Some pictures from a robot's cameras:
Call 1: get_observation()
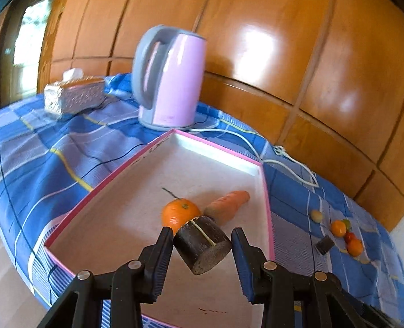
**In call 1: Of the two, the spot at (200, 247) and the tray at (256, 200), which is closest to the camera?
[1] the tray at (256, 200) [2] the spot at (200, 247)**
[2]

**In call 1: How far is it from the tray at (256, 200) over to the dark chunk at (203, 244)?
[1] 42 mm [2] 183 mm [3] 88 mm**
[2]

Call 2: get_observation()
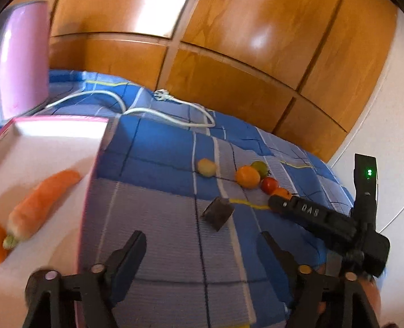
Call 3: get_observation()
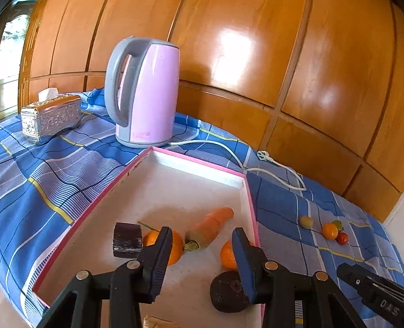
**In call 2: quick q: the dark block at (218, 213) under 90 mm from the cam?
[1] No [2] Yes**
[1]

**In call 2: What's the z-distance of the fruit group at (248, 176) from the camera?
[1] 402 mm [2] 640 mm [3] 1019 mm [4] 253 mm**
[4]

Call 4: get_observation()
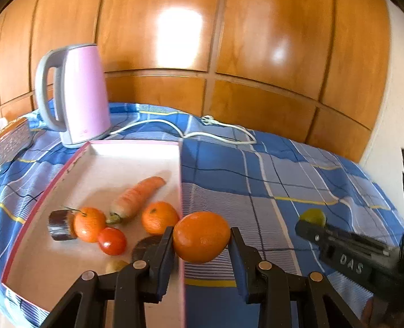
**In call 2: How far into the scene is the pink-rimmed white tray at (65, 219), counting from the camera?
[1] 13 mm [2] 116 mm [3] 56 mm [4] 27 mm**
[2]

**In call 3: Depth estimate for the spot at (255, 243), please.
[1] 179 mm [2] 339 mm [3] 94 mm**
[1]

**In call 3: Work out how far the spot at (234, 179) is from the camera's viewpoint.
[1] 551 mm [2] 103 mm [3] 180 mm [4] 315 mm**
[4]

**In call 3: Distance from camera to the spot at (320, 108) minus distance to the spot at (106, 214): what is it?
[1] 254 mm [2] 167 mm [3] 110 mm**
[1]

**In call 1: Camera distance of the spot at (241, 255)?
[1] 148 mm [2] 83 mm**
[2]

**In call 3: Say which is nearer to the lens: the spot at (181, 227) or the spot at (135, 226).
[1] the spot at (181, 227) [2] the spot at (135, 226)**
[2]

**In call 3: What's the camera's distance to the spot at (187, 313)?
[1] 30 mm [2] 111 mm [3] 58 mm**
[2]

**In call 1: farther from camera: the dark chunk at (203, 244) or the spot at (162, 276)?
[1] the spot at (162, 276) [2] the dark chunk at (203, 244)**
[2]

